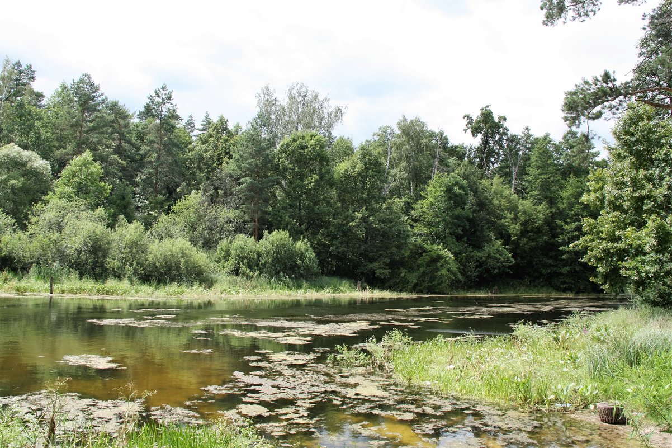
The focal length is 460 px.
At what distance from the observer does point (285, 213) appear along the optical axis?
4500cm

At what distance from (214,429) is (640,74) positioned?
2249 centimetres

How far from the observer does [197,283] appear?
33.0m

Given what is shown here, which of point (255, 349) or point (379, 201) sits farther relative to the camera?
point (379, 201)

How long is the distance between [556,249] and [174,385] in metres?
52.2

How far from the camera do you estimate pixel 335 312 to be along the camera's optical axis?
23.8 m

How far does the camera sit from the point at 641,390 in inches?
297

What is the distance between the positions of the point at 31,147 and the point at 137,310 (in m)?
38.7

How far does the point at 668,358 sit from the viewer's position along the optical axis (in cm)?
863

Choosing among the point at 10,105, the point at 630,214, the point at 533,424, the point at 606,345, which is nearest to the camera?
the point at 533,424

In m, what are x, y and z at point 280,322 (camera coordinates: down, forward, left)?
(4.08, 19.00, 2.29)

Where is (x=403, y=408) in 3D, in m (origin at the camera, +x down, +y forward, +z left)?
(3.26, 8.15, -1.19)

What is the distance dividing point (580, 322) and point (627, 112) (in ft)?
29.7

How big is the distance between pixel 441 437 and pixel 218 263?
32430 mm

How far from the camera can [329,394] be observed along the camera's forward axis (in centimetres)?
892

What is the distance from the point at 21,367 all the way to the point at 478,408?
9.51 metres

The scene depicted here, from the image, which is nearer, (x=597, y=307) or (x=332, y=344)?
(x=332, y=344)

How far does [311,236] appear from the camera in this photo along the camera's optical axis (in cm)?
4631

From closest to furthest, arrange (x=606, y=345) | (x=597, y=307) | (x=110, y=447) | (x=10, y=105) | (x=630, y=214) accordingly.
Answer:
1. (x=110, y=447)
2. (x=606, y=345)
3. (x=630, y=214)
4. (x=597, y=307)
5. (x=10, y=105)

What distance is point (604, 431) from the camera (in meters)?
7.03

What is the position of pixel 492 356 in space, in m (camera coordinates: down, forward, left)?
(3.03, 10.54, -3.57)

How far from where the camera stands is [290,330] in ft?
55.5

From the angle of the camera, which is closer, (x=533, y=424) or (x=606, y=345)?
(x=533, y=424)
